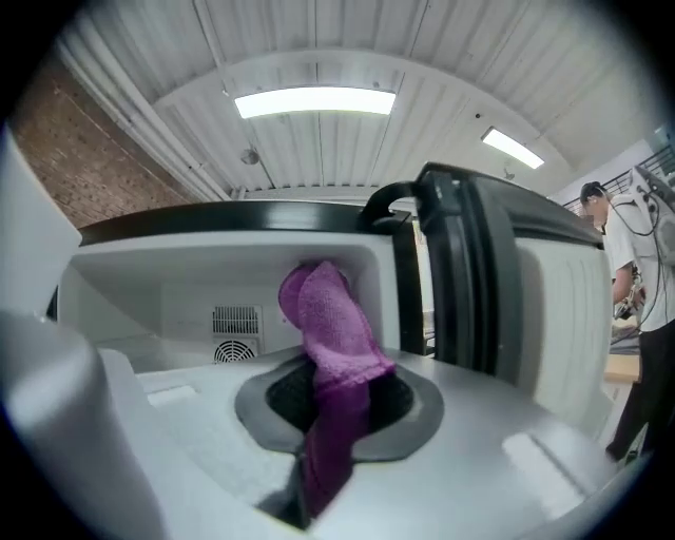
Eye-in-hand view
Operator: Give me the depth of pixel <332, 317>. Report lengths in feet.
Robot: 0.3
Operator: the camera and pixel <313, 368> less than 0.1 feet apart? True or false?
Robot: False.
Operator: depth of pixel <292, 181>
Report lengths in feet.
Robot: 7.0
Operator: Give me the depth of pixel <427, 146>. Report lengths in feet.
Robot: 4.9
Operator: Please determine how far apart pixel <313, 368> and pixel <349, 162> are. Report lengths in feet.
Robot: 7.3
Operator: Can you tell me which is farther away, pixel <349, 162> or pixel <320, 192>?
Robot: pixel <320, 192>
